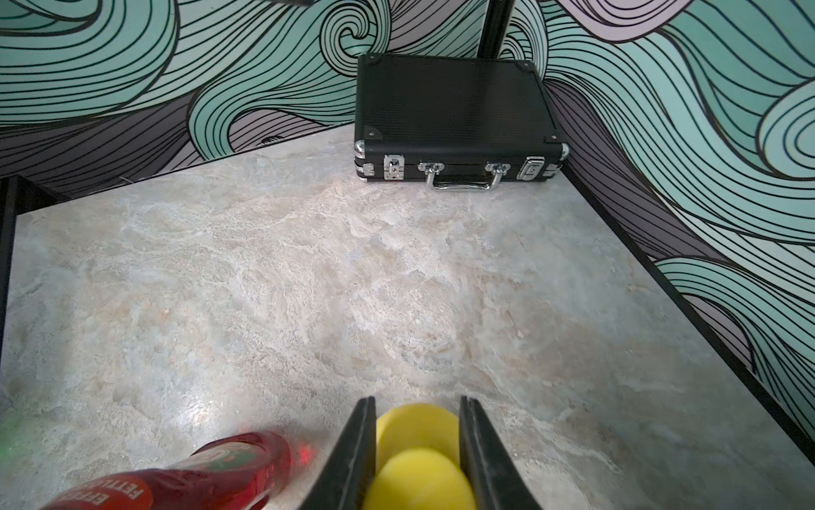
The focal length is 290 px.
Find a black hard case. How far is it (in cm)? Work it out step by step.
Location: (465, 114)
Opposite edges: (356, 115), (558, 122)
Size in the image = √((558 - 356)² + (122 - 115)²) = 202 px
Actual size ≈ 29.3 cm
Depth = focal length · actual size / size in the image = 290 · 29.3 / 202 = 42.1 cm
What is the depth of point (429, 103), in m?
0.419
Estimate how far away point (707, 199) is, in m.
0.346
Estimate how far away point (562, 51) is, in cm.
44.8
